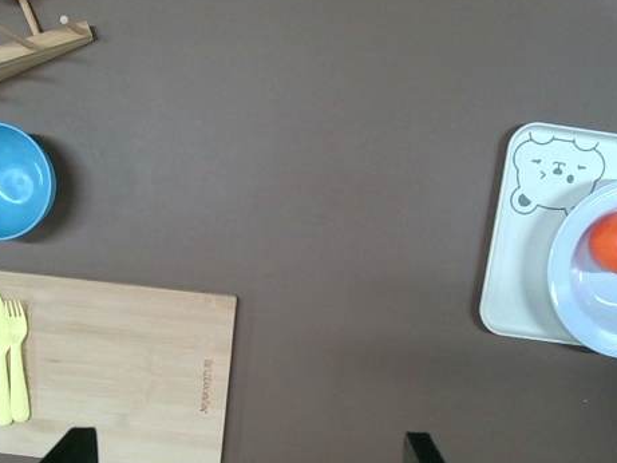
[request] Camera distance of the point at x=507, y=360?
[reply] 668mm.
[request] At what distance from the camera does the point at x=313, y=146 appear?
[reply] 647mm.
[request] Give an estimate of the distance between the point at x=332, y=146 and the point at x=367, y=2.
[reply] 176mm.
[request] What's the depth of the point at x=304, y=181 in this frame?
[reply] 648mm.
